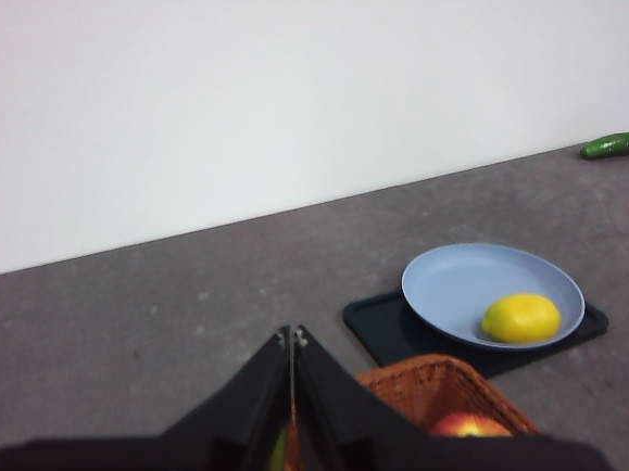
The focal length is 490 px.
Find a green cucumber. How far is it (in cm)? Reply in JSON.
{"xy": [608, 145], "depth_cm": 96.8}
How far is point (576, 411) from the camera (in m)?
0.462
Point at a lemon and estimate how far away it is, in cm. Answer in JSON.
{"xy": [523, 317], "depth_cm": 50.7}
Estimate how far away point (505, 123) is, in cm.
98.6
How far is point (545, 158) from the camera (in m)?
1.009
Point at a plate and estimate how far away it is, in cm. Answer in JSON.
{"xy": [457, 284], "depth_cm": 64.0}
